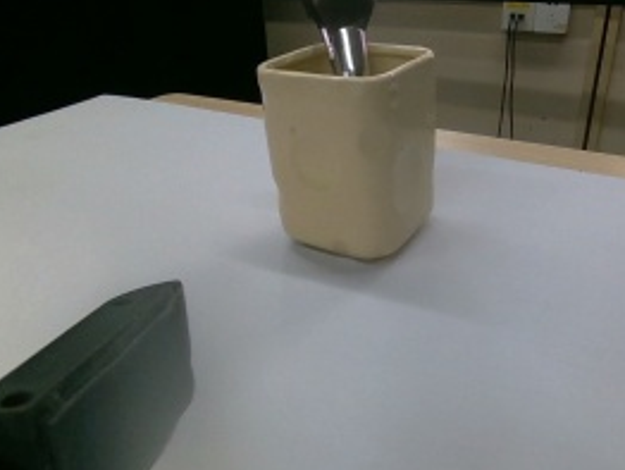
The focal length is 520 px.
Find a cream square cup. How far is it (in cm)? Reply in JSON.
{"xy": [349, 146], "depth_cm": 26.6}
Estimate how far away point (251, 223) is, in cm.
35.9
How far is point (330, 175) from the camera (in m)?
0.28
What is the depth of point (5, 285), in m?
0.31
